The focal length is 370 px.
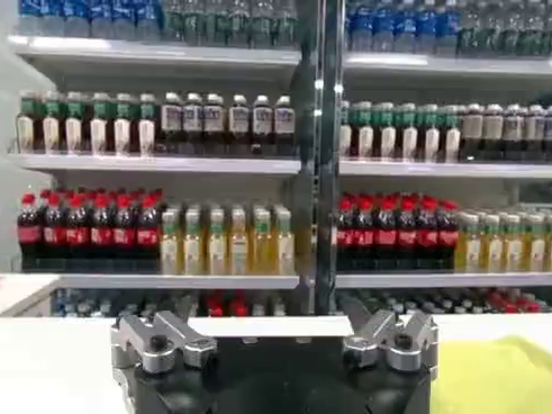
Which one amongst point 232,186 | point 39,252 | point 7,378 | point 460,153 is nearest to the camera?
point 7,378

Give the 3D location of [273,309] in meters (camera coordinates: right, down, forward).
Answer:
(-0.010, 0.357, 1.287)

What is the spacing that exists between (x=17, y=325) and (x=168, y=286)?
571 mm

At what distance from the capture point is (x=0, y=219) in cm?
134.8

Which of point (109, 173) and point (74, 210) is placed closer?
point (74, 210)

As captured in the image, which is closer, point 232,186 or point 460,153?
point 460,153

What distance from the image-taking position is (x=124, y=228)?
111.3 centimetres

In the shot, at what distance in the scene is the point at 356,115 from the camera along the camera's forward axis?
1250 mm

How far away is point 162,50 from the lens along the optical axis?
1135 millimetres

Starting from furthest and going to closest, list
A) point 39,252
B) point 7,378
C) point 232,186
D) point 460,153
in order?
point 232,186 > point 460,153 > point 39,252 > point 7,378

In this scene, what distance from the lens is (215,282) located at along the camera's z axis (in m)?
1.124

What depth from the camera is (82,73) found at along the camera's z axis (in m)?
1.280

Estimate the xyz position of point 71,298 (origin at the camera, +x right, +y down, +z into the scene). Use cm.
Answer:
(-73.1, 32.7, 126.3)

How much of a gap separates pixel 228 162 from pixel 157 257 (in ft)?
1.226

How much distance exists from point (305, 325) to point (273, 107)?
2.610 feet

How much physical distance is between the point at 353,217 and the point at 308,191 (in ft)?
0.671

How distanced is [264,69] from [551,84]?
1.044 metres

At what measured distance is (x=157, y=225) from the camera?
3.749 ft

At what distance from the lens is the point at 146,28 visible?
1180 millimetres

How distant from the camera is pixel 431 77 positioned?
1.336 metres

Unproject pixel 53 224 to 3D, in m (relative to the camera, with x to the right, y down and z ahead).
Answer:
(-0.683, 0.053, 1.083)

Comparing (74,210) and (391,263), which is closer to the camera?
(74,210)

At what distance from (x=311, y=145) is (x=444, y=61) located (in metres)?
0.572
